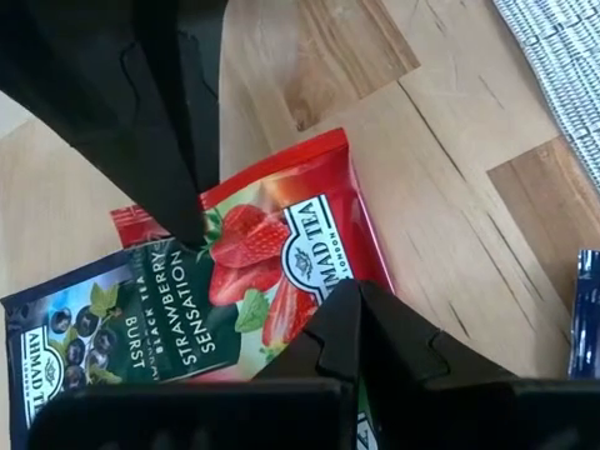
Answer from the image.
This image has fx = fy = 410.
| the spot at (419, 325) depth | 7.5 cm |
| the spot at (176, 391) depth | 3.4 cm |
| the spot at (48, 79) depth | 9.2 cm |
